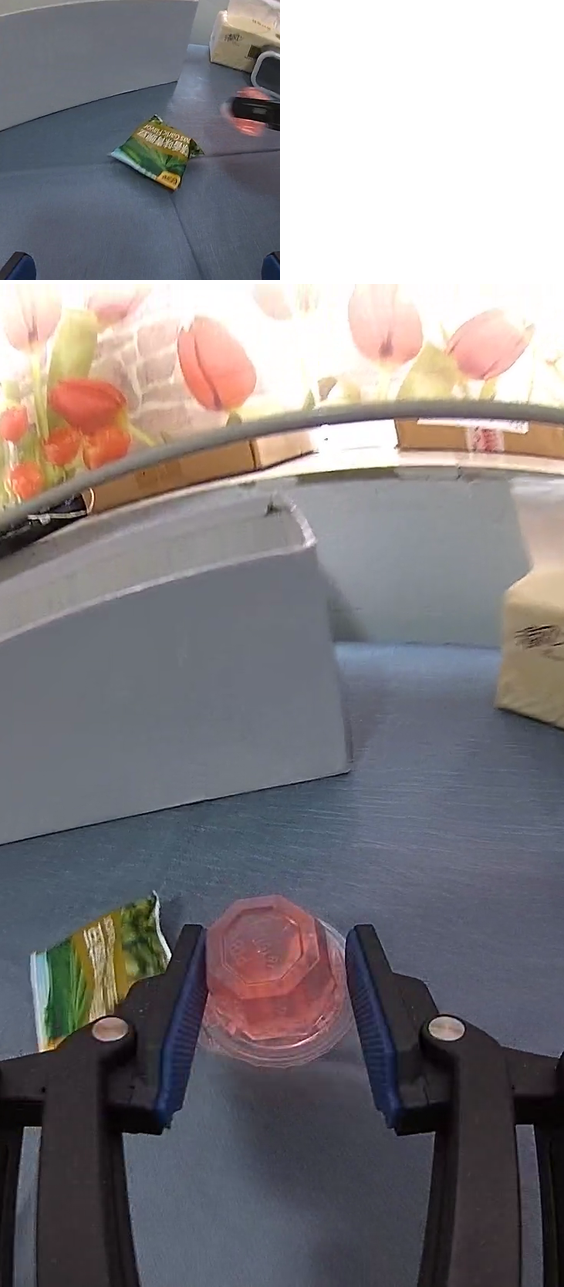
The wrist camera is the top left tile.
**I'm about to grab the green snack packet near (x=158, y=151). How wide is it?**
Roughly 62 mm.

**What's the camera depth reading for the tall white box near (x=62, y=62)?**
Roughly 244 mm.

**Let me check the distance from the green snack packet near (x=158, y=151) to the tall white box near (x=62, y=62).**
Roughly 129 mm.

